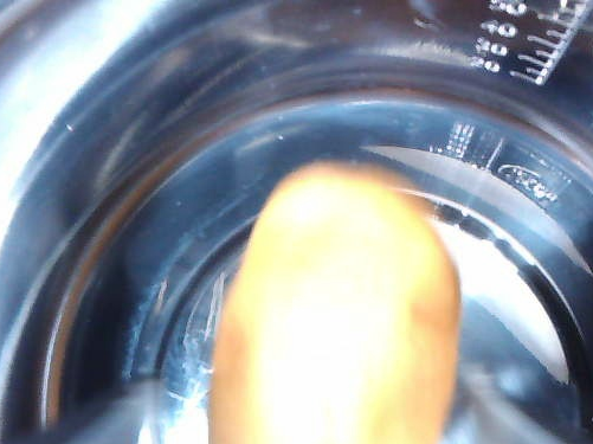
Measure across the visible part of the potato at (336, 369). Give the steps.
Physical size ≈ 4.5 cm
Opposite edges: (213, 360), (456, 378)
Size in pixels = √((456 − 213)² + (378 − 360)²) = 244 px
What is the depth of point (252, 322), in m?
0.092
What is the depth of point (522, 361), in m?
0.167
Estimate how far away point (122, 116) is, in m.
0.122
